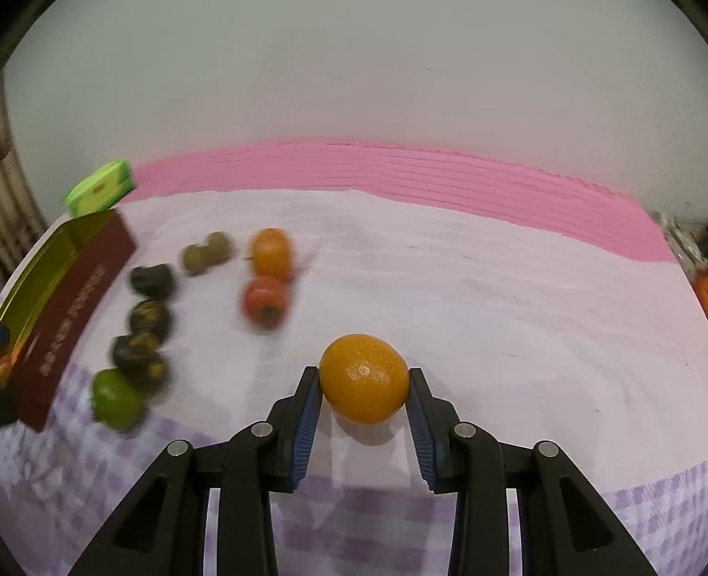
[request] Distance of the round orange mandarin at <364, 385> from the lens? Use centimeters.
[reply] I'd estimate 9.9 centimeters.
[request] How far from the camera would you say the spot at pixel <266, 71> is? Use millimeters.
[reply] It's about 316 millimeters away.
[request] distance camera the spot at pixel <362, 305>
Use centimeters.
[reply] Somewhere near 18.4 centimeters.
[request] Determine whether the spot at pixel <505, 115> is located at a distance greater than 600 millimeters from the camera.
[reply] No.
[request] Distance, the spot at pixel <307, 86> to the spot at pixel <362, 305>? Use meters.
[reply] About 0.339 meters, straight-line.
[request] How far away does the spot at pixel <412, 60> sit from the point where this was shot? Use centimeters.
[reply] Roughly 28.0 centimeters from the viewpoint.
